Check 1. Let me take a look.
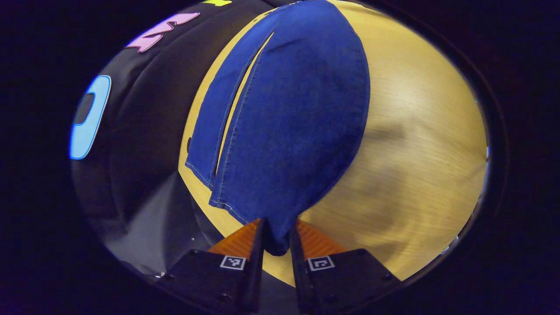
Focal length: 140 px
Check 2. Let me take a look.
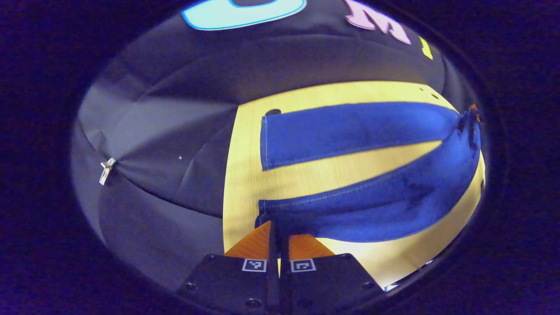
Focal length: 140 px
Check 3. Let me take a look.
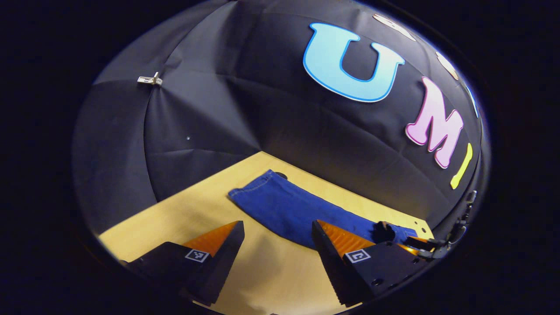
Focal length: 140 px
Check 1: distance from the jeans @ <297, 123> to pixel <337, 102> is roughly 5 centimetres
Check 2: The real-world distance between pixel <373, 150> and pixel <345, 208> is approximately 15 centimetres.
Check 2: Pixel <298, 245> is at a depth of 9 centimetres.
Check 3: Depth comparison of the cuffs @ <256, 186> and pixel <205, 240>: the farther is the cuffs @ <256, 186>.
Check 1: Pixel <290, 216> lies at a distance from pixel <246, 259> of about 8 centimetres.
